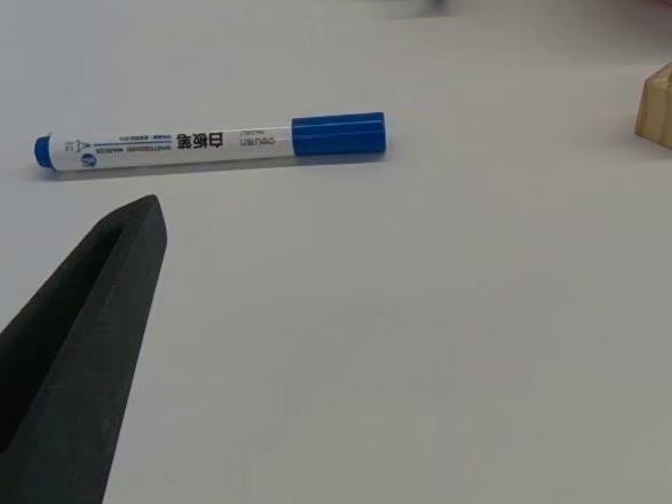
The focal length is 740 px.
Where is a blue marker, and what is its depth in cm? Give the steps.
Pixel: (322, 134)
Edges: (36, 154), (385, 132)
Size in the image = √((385 − 36)² + (154 − 132)²) = 350 px
Physical size ≈ 14.4 cm
Depth = focal length × physical size / size in the image = 740 × 14.4 / 350 = 30.4 cm
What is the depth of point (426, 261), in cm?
25.9
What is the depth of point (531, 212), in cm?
27.5
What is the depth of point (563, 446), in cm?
20.1
